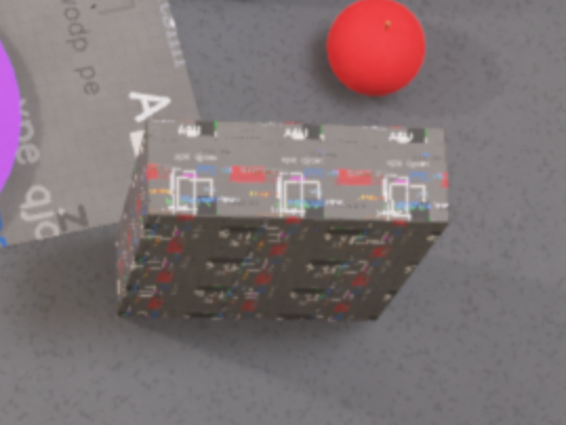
Would you say the box at 278,219 or the spot at 19,91 is farther from the camera?
spot at 19,91
Please compute the straight-line distance between the spot at 409,72 and the box at 278,219. Measure in feet. Number only.
0.8
depth of the spot at 196,148
Measure in feet. Number only.
3.7
What's the depth to the spot at 274,102 in feet? Number only.
4.5
